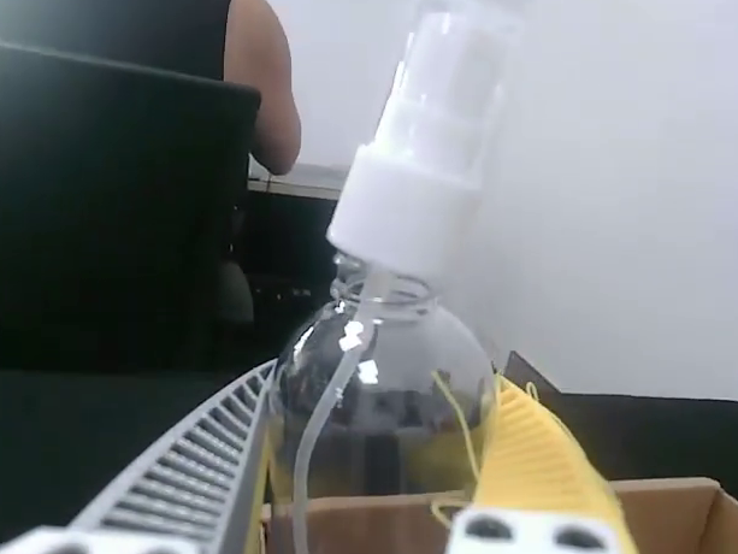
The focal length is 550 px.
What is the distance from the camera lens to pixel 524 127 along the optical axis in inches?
49.26

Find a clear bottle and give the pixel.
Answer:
(381,382)

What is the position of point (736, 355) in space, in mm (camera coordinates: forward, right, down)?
(729, 478, 103)

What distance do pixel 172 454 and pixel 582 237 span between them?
3.460ft

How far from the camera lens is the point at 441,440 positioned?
10.1 cm

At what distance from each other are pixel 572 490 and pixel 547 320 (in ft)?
3.698

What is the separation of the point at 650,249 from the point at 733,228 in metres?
0.150

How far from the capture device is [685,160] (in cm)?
81.7

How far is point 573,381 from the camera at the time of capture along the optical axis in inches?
42.74

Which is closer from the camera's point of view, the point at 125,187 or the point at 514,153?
the point at 125,187

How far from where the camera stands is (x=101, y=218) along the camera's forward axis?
54.2cm

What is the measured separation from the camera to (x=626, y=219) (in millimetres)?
933

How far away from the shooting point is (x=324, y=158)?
5.146ft

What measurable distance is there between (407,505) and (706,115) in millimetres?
870

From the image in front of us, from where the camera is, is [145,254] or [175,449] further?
[145,254]

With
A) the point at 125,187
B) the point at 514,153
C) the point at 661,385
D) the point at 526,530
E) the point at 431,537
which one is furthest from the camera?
the point at 514,153

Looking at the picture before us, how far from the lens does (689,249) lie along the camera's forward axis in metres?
0.807

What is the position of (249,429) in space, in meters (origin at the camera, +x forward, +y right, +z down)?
(0.102, -0.022, 0.028)
